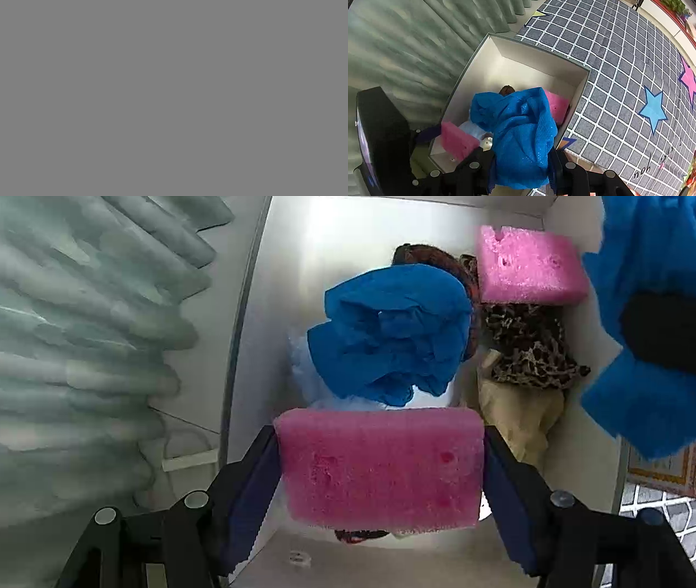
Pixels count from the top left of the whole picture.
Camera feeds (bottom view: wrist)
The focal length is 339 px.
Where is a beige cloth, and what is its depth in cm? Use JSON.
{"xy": [519, 416], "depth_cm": 19.6}
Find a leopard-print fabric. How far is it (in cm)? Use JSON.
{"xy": [530, 349], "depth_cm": 20.3}
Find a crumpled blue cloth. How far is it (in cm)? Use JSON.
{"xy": [392, 332], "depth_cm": 15.4}
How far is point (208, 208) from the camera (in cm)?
77.8
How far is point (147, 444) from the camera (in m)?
0.768
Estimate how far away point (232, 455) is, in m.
0.147
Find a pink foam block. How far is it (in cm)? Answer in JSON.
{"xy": [381, 468], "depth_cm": 10.4}
